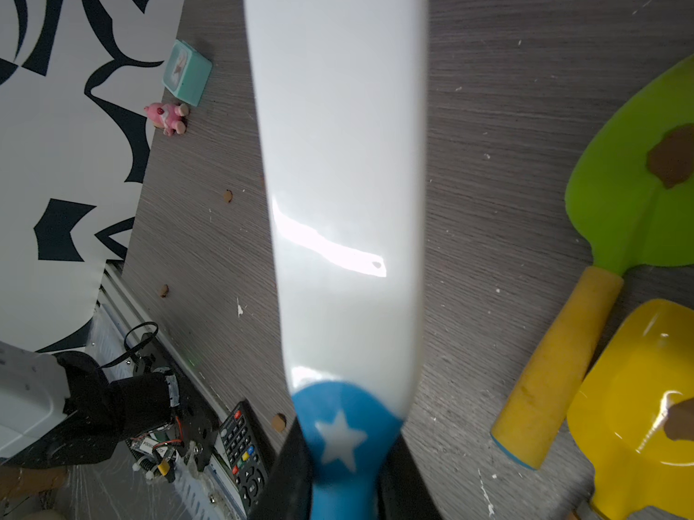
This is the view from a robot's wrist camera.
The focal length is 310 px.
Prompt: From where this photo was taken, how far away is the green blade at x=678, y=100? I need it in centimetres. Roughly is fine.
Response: 15

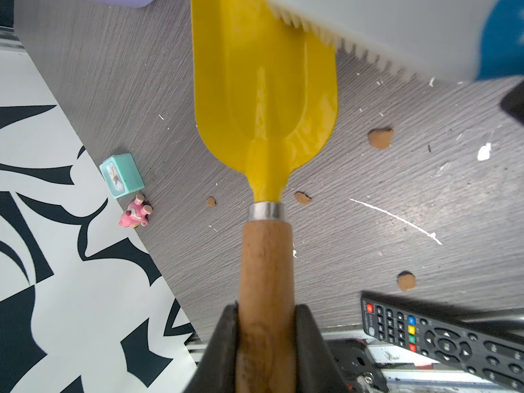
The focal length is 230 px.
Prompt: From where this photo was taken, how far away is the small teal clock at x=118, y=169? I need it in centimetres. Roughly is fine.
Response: 35

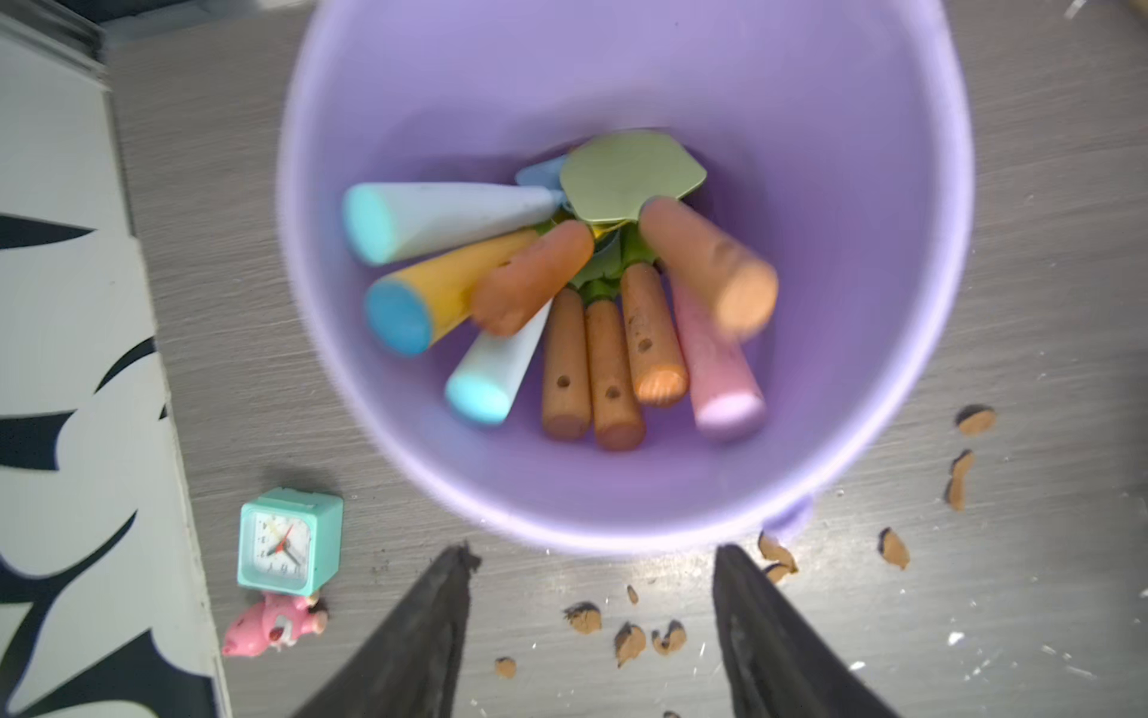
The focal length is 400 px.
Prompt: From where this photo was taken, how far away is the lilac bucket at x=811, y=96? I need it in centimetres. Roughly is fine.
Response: 15

